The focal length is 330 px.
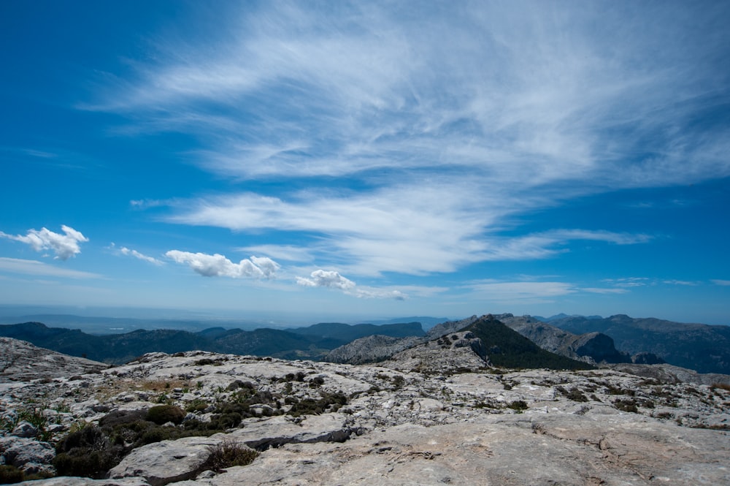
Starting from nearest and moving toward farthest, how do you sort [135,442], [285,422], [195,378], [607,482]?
1. [607,482]
2. [135,442]
3. [285,422]
4. [195,378]

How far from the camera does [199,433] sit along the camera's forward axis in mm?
16156

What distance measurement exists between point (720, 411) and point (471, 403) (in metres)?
18.5

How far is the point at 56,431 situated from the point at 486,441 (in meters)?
20.4

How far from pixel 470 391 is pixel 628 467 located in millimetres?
20677

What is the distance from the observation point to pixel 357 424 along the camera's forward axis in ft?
58.4

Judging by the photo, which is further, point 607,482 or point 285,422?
point 285,422

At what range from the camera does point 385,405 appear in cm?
2284

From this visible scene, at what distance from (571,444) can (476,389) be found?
2035cm

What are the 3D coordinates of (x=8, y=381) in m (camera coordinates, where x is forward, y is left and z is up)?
(29.25, 31.38, -12.14)

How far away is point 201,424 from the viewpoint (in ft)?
59.3

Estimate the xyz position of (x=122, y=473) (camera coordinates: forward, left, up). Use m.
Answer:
(11.85, 8.65, -8.20)

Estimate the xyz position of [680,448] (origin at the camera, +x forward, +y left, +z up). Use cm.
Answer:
(1180, -1121, -729)

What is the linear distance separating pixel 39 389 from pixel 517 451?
3323 cm

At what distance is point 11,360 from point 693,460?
56.8 meters

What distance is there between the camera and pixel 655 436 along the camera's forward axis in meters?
12.7

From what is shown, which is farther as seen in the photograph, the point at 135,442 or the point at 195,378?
the point at 195,378

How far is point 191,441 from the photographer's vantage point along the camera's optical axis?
13891 millimetres

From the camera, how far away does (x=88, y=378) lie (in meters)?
30.8

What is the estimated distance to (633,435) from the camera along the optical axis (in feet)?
42.4

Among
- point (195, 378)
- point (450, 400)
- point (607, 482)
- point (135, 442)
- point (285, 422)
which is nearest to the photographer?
point (607, 482)

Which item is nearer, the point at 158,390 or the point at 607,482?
the point at 607,482

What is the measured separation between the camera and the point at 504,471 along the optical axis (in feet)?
34.8
